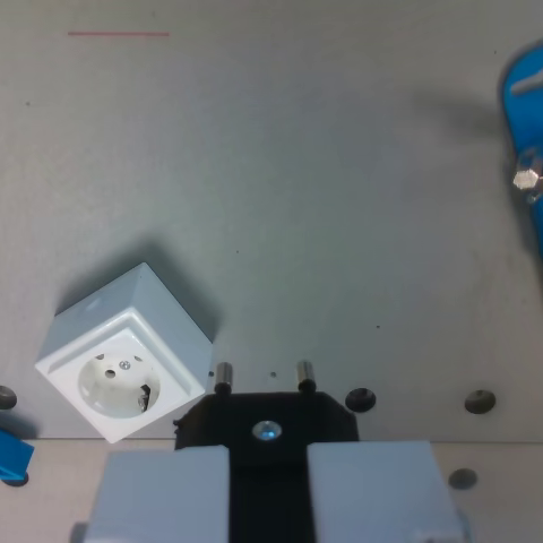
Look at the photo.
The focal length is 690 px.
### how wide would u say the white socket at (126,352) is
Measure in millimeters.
74 millimeters

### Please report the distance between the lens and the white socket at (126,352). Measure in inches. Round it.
13 inches

